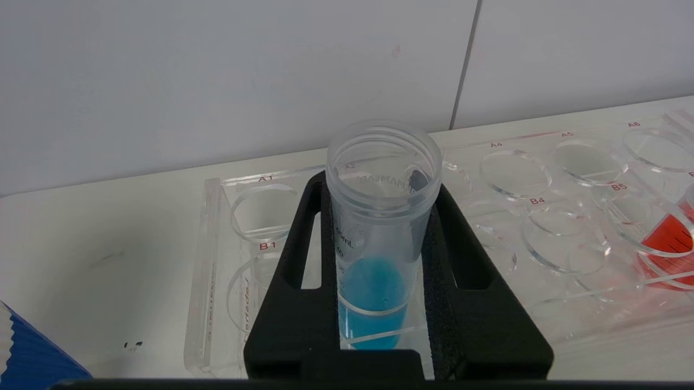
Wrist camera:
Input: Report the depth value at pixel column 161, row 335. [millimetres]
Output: 199 millimetres
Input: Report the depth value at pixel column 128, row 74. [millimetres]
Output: 217 millimetres
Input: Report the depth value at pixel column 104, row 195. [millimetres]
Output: 262 millimetres
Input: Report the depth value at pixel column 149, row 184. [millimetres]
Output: 270 millimetres
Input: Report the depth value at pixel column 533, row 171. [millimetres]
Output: 199 millimetres
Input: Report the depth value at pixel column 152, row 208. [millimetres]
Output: 258 millimetres
